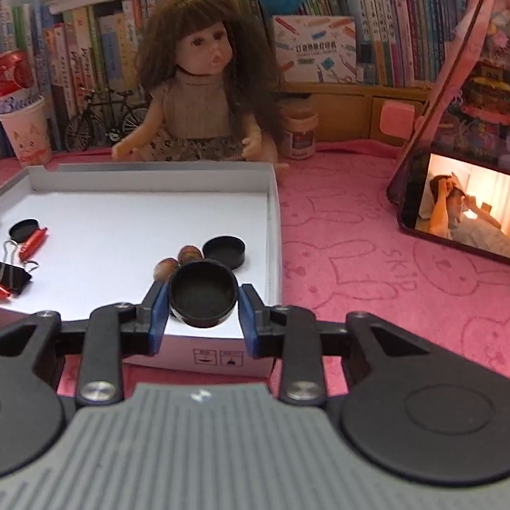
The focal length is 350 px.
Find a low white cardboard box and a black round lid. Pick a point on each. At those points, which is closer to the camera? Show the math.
Low white cardboard box: at (113, 221), depth ≈ 34.1 cm
Black round lid: at (202, 287), depth ≈ 15.3 cm
Compare the depths: 15.3 < 34.1
Closer: black round lid
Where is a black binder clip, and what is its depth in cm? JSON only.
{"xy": [11, 276], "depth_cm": 25.1}
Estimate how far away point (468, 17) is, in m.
0.23
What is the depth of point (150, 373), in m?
0.19
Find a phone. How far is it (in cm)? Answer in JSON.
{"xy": [496, 214], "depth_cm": 23.6}
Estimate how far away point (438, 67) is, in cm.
43.8
